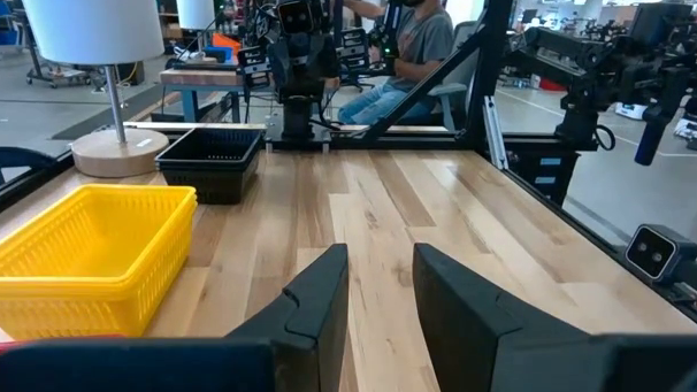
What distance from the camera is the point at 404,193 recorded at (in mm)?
562

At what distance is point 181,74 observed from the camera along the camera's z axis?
4.685 ft

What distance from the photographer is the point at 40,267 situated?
1.015 ft

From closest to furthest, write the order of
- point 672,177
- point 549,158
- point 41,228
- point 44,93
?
1. point 41,228
2. point 549,158
3. point 672,177
4. point 44,93

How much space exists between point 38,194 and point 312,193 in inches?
14.59

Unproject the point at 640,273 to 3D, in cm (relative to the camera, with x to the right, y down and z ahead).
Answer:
(31.0, 8.2, 38.9)

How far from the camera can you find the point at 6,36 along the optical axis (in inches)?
169.70

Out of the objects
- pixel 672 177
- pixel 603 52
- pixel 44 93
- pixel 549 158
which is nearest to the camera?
pixel 603 52

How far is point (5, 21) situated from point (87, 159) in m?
5.526

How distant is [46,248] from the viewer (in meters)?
0.316

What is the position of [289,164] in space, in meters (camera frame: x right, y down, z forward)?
(-0.102, -0.054, 0.646)

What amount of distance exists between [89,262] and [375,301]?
28.3 cm

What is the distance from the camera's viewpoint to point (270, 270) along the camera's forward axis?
0.378 meters

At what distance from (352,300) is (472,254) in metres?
0.159

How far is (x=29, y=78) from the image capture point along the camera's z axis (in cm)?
448.2

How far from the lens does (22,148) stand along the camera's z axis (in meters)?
0.524

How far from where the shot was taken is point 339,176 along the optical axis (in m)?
0.613

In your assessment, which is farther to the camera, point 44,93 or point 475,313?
point 44,93

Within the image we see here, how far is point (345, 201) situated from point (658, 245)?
1.176ft

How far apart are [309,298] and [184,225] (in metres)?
0.327

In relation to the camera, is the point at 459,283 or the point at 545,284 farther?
the point at 545,284

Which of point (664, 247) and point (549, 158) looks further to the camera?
point (549, 158)

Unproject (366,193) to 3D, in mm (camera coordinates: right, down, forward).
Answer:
(27, -3, 557)
